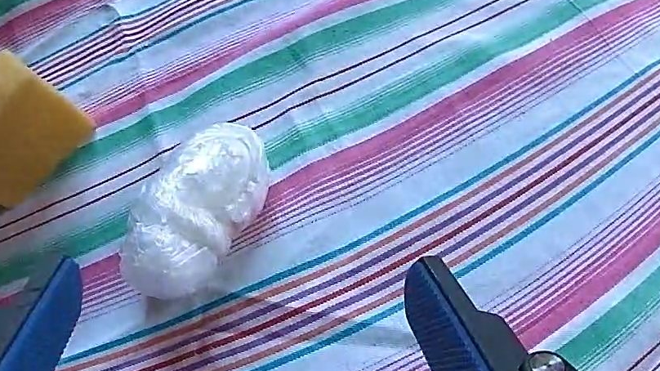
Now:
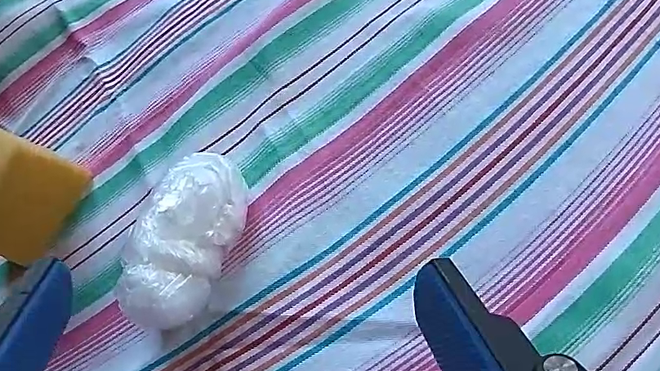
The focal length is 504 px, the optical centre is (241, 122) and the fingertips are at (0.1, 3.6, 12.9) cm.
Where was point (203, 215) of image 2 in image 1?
[229, 187]
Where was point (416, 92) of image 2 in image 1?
[450, 114]
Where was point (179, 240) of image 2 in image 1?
[199, 208]
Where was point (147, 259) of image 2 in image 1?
[165, 220]
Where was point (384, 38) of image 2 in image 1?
[425, 57]
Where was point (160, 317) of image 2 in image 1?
[166, 285]
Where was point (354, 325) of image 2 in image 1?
[360, 328]
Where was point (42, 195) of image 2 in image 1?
[43, 133]
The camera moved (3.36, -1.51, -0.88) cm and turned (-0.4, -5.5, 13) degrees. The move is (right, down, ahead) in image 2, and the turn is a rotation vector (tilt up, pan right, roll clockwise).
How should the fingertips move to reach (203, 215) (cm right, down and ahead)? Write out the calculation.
Same point in image 1: (229, 187)
Lens distortion: small
Corrected for the turn = (229, 187) rotated by (0.4, 5.5, -13) degrees = (292, 179)
Shift in x = 292 − 203 = 89 px
Pixels from centre = 292 − 241 = 51 px
Depth = (focal length × move right − pixels from centre × move ahead) / shift = (504 × 3.36 − 51 × (-0.88)) / 89 = (1693.44 − (-44.88)) / 89 = 1738.32 / 89 = 19.5 cm
Right of the camera = (x − centre x) × depth / focal length = (203 − 241) × 19.5 / 504 = -1.5 cm
Down from the camera = (y − centre y) × depth / focal length = (215 − 122) × 19.5 / 504 = 3.6 cm
Offset = (right, down, depth) − fingertips = (-1.5, 3.6, 19.5) − (0.1, 3.6, 12.9) = (-1.6, 0.0, 6.6) cm
Between the fingers? no
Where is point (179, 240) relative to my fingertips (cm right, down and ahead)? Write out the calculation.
Same point in image 1: (199, 208)
Lens distortion: small
Corrected for the turn = (199, 208) rotated by (0.4, 5.5, -13) degrees = (267, 206)
Shift in x = 267 − 179 = 88 px
Pixels from centre = 267 − 241 = 26 px
Depth = (focal length × move right − pixels from centre × move ahead) / shift = (504 × 3.36 − 26 × (-0.88)) / 88 = (1693.44 − (-22.88)) / 88 = 1716.32 / 88 = 19.5 cm
Right of the camera = (x − centre x) × depth / focal length = (179 − 241) × 19.5 / 504 = -2.4 cm
Down from the camera = (y − centre y) × depth / focal length = (240 − 122) × 19.5 / 504 = 4.6 cm
Offset = (right, down, depth) − fingertips = (-2.4, 4.6, 19.5) − (0.1, 3.6, 12.9) = (-2.5, 1.0, 6.6) cm
Between the fingers? no
